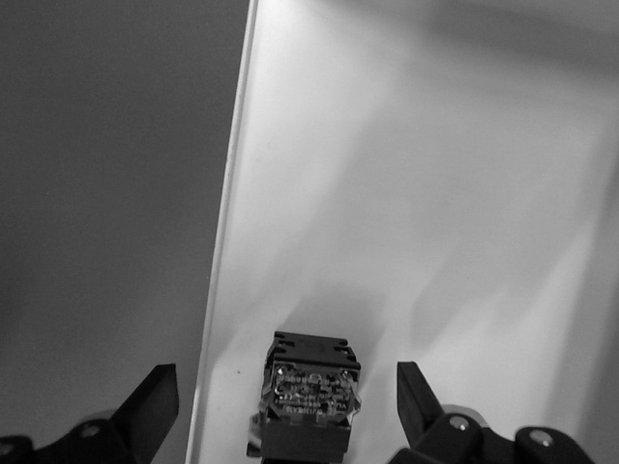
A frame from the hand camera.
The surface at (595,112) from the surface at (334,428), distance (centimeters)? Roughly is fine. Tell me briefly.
Around 17 cm.

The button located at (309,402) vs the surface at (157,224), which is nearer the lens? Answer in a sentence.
Pretty sure it's the button located at (309,402).

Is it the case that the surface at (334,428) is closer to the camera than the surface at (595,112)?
Yes

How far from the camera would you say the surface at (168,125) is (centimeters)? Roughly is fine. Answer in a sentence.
It's 28 cm away.

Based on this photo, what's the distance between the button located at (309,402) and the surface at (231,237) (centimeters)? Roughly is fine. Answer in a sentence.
My estimate is 7 cm.

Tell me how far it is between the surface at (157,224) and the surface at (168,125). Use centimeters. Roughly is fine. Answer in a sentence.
It's about 8 cm.

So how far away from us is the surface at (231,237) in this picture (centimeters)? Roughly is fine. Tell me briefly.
Close to 16 cm.

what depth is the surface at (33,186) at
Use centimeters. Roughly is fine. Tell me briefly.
Maybe 28 cm.

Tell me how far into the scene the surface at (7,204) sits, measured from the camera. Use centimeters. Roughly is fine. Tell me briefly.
28 cm from the camera.

